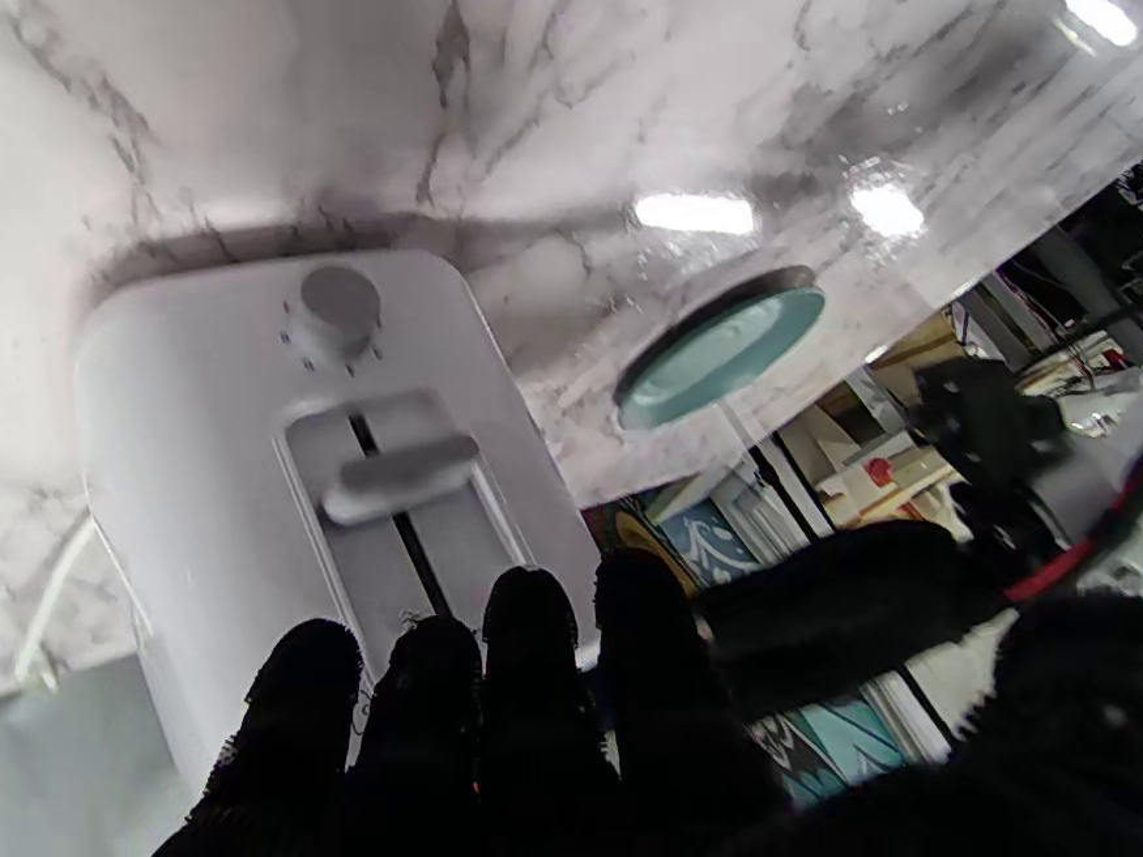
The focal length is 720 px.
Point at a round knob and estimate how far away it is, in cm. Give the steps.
Pixel: (336, 290)
Endpoints: (333, 356), (344, 266)
Apparent span = sqrt((344 - 333)^2 + (356 - 266)^2) = 91 px
True span: about 2.8 cm
Distance = focal length * true span / apparent span = 720 * 2.8 / 91 = 22.2 cm
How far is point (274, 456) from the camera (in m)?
0.196
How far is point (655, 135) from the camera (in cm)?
30.0
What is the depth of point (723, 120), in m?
0.314
